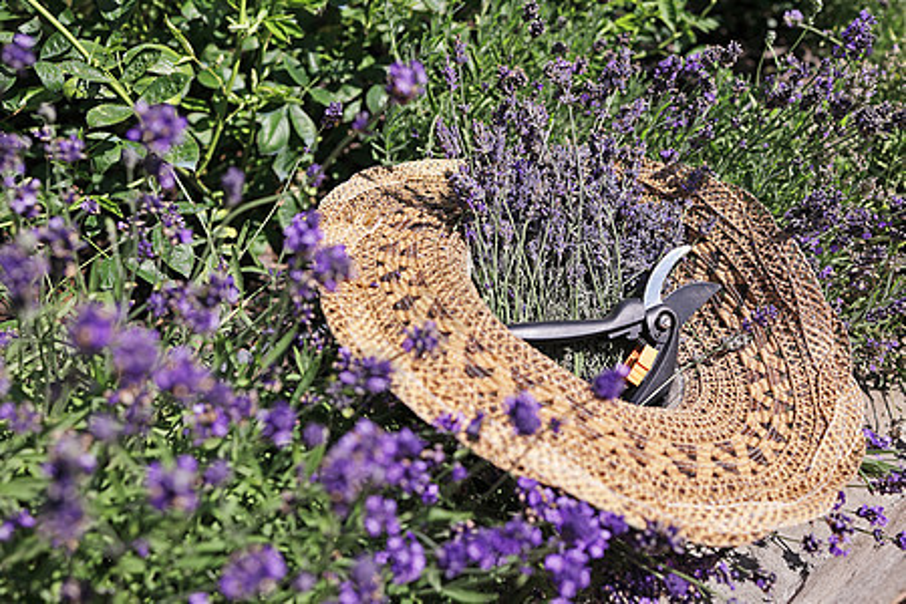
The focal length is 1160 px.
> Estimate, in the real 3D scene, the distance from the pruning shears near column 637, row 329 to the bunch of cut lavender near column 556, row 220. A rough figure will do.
around 11 cm
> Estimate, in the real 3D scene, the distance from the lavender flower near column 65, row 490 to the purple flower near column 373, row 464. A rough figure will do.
around 16 cm
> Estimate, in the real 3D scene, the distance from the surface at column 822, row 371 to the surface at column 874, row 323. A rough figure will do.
around 26 cm
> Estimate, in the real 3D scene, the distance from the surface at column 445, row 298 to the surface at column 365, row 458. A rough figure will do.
around 20 cm
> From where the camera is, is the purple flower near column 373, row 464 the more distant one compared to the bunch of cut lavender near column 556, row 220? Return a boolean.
false
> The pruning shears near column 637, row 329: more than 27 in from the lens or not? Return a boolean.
true
